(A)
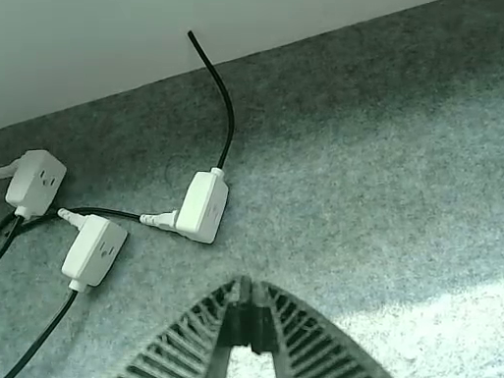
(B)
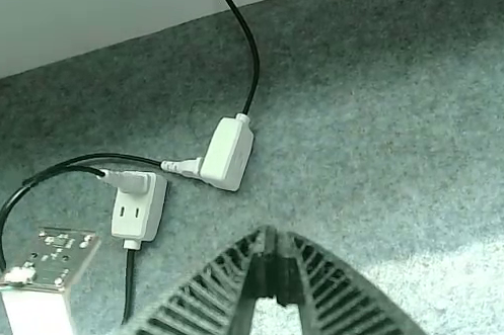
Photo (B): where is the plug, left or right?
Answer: left
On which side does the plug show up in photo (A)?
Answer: left
